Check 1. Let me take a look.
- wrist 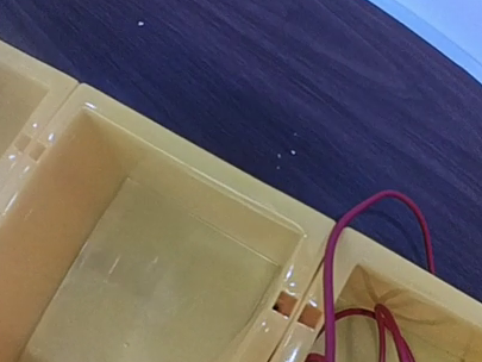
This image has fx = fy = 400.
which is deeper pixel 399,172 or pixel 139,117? pixel 399,172
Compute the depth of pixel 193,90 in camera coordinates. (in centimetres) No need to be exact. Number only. 25
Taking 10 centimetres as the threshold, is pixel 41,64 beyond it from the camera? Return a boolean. True
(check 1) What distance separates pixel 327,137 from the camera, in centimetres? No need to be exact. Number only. 24
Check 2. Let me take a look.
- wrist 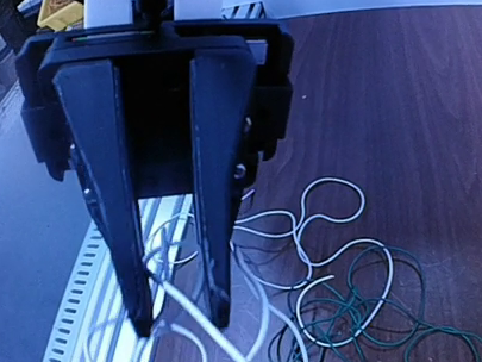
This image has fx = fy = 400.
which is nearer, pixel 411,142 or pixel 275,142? pixel 275,142
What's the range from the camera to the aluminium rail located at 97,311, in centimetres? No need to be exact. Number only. 37
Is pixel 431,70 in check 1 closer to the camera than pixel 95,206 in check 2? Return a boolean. False
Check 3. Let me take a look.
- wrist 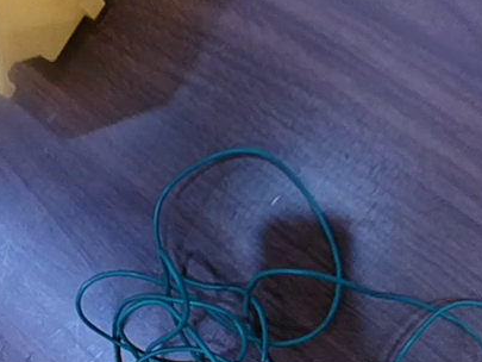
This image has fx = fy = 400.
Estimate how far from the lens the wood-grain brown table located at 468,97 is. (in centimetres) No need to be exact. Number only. 15
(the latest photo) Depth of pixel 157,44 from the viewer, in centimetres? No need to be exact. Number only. 17
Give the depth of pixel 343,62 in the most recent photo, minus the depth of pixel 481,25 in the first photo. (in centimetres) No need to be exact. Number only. -9
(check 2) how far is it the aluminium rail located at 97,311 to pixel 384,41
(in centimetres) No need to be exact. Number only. 47
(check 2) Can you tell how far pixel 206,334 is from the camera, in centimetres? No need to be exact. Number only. 32
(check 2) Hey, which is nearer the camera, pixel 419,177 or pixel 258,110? pixel 258,110
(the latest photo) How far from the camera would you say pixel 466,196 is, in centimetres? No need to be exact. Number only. 14
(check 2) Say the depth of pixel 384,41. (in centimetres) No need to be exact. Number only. 50
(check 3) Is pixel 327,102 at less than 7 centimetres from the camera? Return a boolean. False
